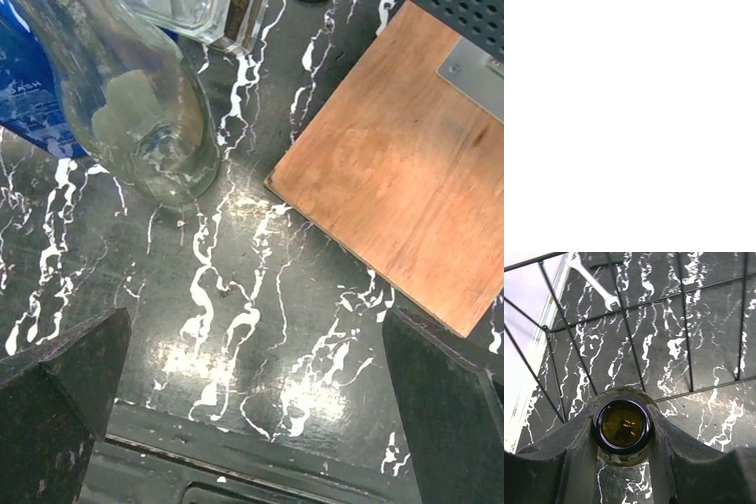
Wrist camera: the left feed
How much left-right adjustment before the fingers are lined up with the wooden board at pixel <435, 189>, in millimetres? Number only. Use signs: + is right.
+155
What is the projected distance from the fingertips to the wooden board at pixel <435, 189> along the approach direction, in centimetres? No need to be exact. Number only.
21
